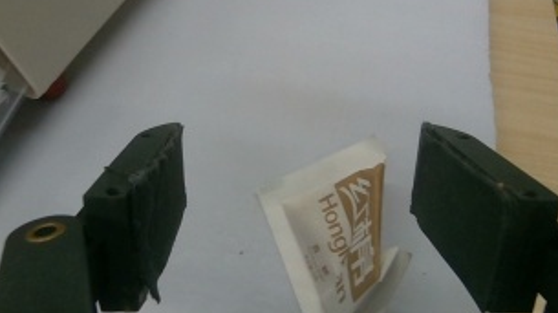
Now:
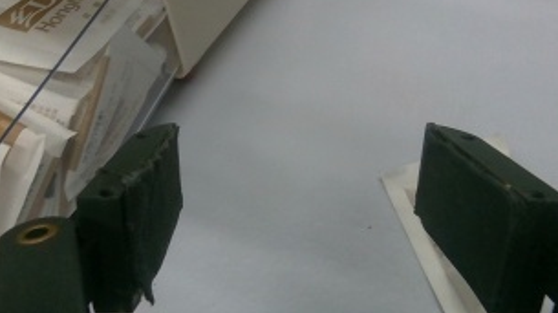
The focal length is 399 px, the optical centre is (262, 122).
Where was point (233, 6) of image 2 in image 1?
[98, 11]
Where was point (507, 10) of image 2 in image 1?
out of view
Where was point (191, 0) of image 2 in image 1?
[22, 12]
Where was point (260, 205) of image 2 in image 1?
hidden
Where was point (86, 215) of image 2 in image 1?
on the gripper
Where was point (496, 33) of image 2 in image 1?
[395, 18]
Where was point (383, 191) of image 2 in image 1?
[260, 207]
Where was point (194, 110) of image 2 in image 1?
[60, 132]
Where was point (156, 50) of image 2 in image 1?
out of view
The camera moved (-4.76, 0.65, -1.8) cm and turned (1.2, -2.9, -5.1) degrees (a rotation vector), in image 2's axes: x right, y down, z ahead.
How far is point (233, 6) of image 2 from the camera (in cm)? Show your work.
Match in image 1: (98, 11)
Lens distortion: small
With the camera's turn undone = (98, 11) rotated by (-1.2, 2.9, 5.1) degrees = (132, 9)
Parallax in x = 132 - 233 = -101 px
Pixels from centre = 132 - 262 = -130 px
Depth = (focal length * move right - pixels from centre * move ahead) / parallax = (399 * (-4.76) - (-130) * (-1.8)) / (-101) = (-1899.24 - 234) / (-101) = -2133.24 / (-101) = 21.1 cm
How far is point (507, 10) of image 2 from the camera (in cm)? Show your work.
Match in image 1: out of view, so can't triangulate
Depth ~ 23.5 cm
